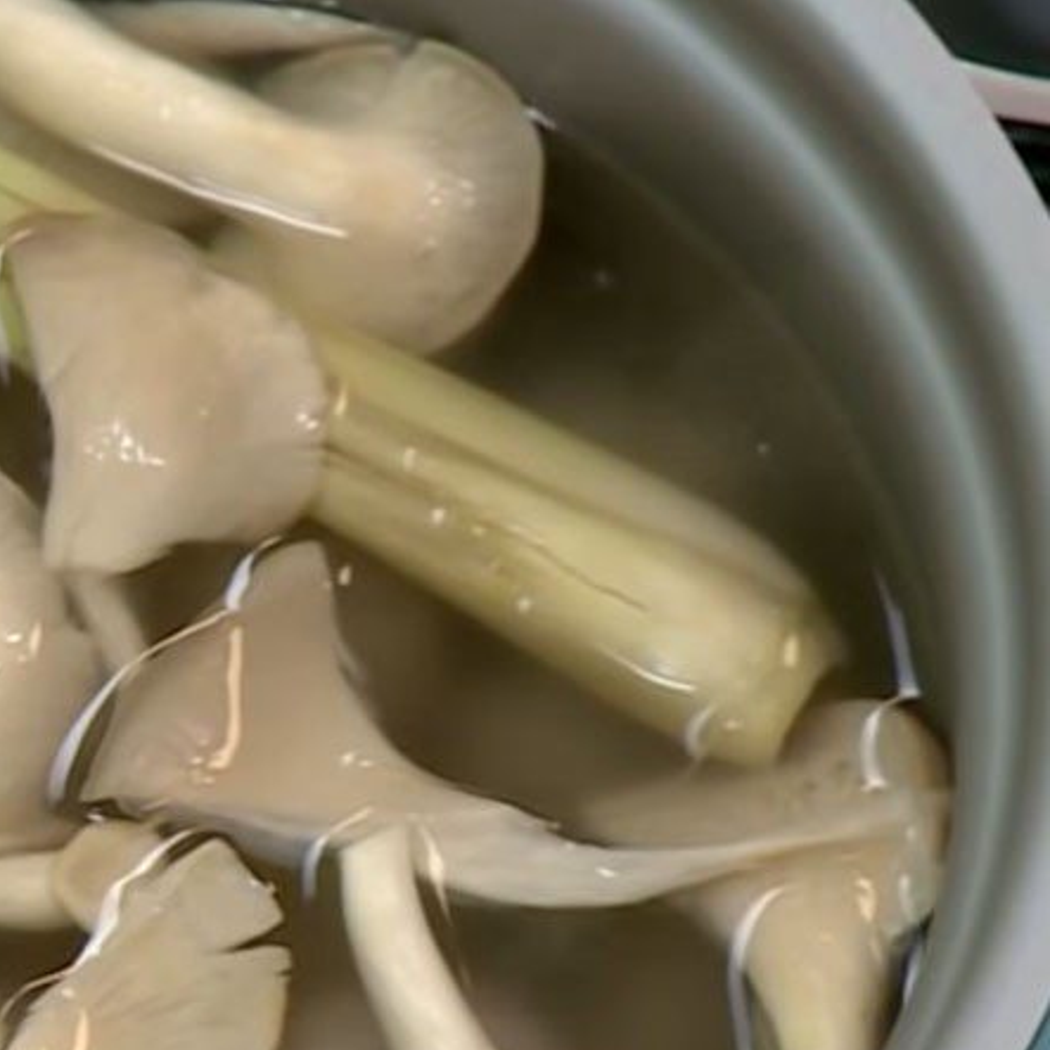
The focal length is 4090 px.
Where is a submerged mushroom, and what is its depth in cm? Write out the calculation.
Position in the image: (333, 766)
Edge pixels: (119, 688), (866, 830)
Size in pixels = √((866 - 119)² + (830 - 688)²) = 760 px
True size ≈ 7.8 cm
Distance = focal length × true size / size in pixels = 4090 × 7.8 / 760 = 42.0 cm
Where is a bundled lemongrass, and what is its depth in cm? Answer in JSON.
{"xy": [380, 458], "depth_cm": 44.1}
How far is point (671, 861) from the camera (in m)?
0.414
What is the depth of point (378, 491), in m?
0.440
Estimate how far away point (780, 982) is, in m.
0.406
